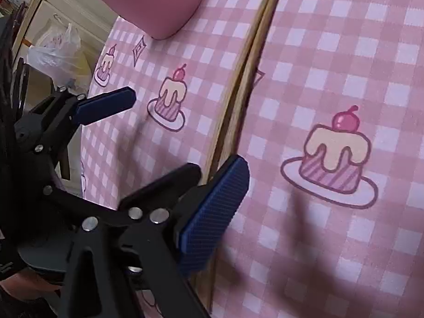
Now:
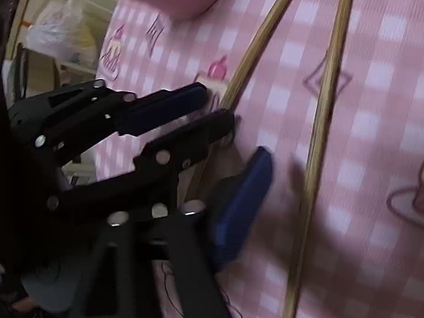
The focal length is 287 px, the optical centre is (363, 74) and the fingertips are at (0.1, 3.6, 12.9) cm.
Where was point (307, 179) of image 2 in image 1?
[221, 149]
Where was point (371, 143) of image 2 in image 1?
[272, 122]
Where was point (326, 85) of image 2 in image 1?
[244, 80]
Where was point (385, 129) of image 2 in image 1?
[282, 111]
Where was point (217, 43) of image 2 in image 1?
[181, 55]
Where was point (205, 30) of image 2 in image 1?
[174, 46]
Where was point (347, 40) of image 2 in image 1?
[264, 48]
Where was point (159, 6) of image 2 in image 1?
[143, 27]
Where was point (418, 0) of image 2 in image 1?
[316, 15]
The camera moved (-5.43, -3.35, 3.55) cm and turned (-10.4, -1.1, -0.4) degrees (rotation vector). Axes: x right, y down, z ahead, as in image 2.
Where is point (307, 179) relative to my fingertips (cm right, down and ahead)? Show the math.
Same point in image 1: (221, 149)
Lens distortion: large, but it has little effect on this depth
With the camera's turn undone = (221, 149) rotated by (10.4, 1.1, 0.4) degrees = (232, 94)
Disparity in y = 94 - 179 = -85 px
Pixels from centre = 94 - 74 = 20 px
Depth = (focal length * move down - pixels from centre * move ahead) / disparity = (287 * (-3.35) - 20 * 3.55) / (-85) = (-961.45 - 71) / (-85) = -1032.45 / (-85) = 12.1 cm
Right of the camera ≈ -2.5 cm
Down from the camera ≈ 4.7 cm
Offset = (right, down, depth) - fingertips = (-2.5, 4.7, 12.1) - (0.1, 3.6, 12.9) = (-2.6, 1.1, -0.8) cm
Between the fingers? maybe
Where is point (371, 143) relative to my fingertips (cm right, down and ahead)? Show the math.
Same point in image 1: (272, 122)
Lens distortion: small
With the camera's turn undone = (272, 122) rotated by (10.4, 1.1, 0.4) degrees = (279, 69)
Disparity in x = 279 - 371 = -92 px
Pixels from centre = 279 - 363 = -84 px
Depth = (focal length * move right - pixels from centre * move ahead) / disparity = (287 * (-5.43) - (-84) * 3.55) / (-92) = (-1558.41 - (-298.2)) / (-92) = -1260.21 / (-92) = 13.7 cm
Right of the camera = (x - centre x) * depth / focal length = (371 - 363) * 13.7 / 287 = 0.4 cm
Down from the camera = (y - centre y) * depth / focal length = (143 - 74) * 13.7 / 287 = 3.3 cm
Offset = (right, down, depth) - fingertips = (0.4, 3.3, 13.7) - (0.1, 3.6, 12.9) = (0.3, -0.3, 0.8) cm
Between the fingers? maybe
